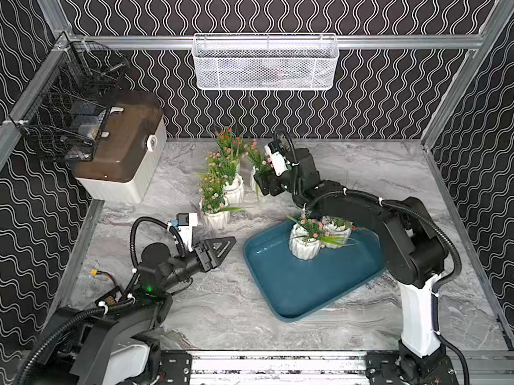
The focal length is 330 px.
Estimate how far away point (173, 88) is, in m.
1.108
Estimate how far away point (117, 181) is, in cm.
95.2
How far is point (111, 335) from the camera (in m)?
0.460
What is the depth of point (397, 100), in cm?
113.1
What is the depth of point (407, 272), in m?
0.538
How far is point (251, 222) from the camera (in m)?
1.006
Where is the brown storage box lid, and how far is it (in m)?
(137, 114), 1.011 m
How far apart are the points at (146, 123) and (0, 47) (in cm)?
39.7
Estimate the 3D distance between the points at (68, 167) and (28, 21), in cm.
39.3
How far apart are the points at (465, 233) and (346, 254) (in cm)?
42.3
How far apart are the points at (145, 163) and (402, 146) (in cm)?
90.7
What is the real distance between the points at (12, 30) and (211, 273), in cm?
75.6
